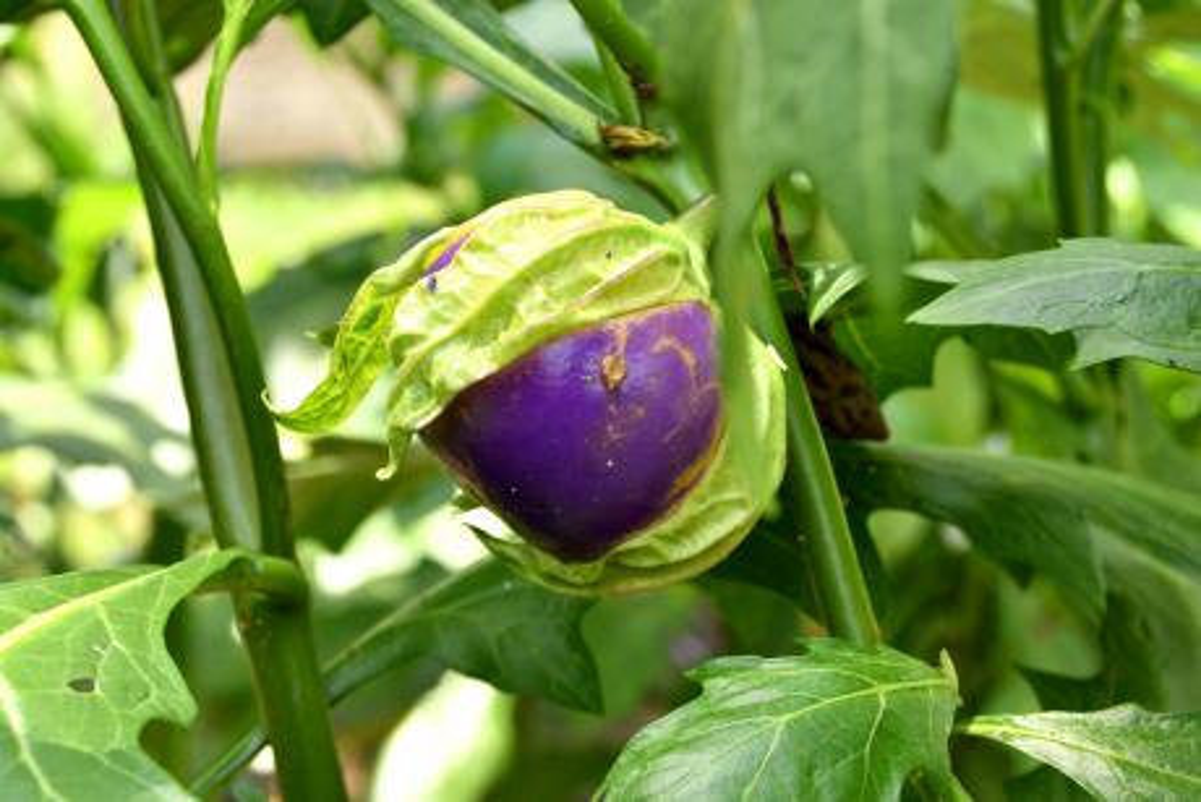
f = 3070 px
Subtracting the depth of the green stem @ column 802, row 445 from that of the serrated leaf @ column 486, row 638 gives 3.0 in.
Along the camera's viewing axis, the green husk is 15.9 in out.
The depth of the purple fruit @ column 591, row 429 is 15.8 in.
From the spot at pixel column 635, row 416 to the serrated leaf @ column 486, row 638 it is 4.6 in.
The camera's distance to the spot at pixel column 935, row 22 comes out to 12.6 in.
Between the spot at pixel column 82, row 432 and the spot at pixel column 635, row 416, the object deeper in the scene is the spot at pixel column 82, row 432.
